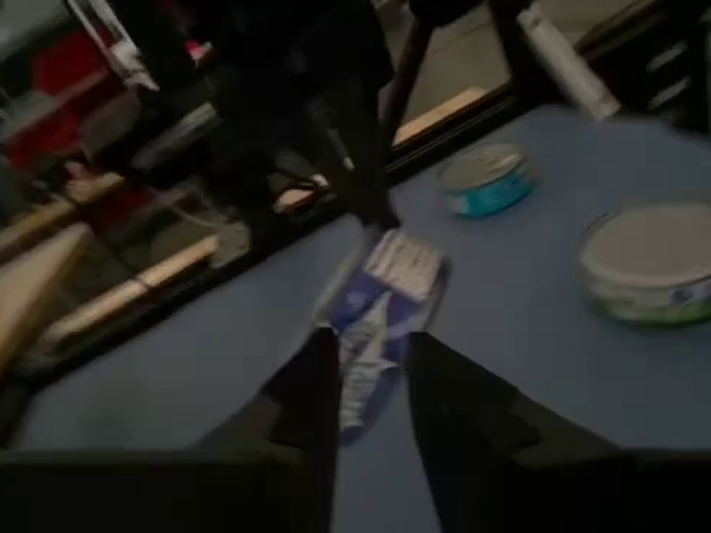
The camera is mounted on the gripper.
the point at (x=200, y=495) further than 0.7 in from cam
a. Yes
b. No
a.

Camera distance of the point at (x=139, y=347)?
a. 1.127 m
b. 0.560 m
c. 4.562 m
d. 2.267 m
b.

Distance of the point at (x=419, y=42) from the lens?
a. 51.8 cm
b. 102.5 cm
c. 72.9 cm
a.

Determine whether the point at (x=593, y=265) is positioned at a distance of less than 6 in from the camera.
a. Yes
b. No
b.

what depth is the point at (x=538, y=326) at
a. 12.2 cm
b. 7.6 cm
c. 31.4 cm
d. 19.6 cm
c.

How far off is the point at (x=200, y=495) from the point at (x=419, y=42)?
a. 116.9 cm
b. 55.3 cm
b.

